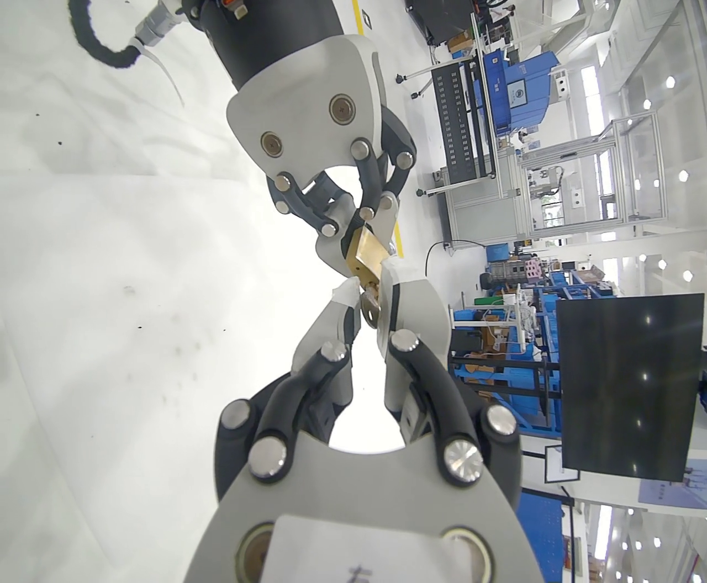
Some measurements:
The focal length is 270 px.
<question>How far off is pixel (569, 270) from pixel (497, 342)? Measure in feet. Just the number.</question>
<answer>12.6</answer>
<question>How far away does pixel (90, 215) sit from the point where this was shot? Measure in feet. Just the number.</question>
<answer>0.6</answer>
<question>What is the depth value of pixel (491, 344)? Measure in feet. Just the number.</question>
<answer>9.9</answer>
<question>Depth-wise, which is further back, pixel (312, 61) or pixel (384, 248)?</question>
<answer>pixel (384, 248)</answer>
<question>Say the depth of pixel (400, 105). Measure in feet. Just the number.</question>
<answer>8.4</answer>
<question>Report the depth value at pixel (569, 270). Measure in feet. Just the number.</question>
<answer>17.7</answer>
